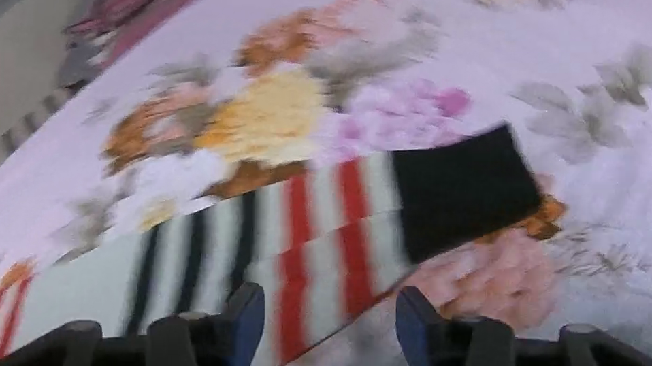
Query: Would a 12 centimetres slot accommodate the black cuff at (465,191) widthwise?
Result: yes
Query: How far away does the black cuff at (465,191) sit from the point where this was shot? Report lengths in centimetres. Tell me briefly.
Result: Its depth is about 26.7 centimetres.
